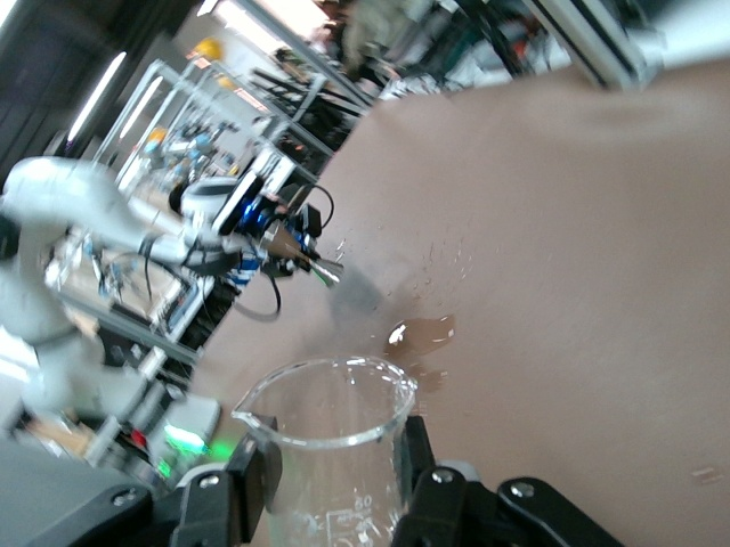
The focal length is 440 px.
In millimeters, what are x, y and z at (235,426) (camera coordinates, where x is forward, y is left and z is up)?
(951, 286, -328)

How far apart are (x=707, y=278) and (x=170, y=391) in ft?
3.440

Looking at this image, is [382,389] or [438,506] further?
[382,389]

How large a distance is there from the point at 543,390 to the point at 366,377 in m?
0.284

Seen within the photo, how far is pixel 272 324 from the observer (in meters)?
1.150

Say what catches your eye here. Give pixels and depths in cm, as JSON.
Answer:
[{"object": "cup", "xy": [331, 451], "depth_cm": 12.0}]

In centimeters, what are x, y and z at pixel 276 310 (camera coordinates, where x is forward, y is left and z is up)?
(117.5, 24.2, -9.4)

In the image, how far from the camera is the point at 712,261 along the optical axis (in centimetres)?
32.4

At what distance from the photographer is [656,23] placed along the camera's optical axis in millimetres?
547

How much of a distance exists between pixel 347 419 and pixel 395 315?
503 mm

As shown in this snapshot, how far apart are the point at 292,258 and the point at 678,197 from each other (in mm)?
448

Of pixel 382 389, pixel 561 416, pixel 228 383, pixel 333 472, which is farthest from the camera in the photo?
pixel 228 383

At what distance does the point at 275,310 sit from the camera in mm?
1186

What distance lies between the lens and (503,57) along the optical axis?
32.21 inches

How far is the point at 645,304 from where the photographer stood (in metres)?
0.348

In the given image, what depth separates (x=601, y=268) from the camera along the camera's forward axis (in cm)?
40.2

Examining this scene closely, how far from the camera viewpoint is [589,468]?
1.038ft

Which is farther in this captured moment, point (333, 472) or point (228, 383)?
point (228, 383)
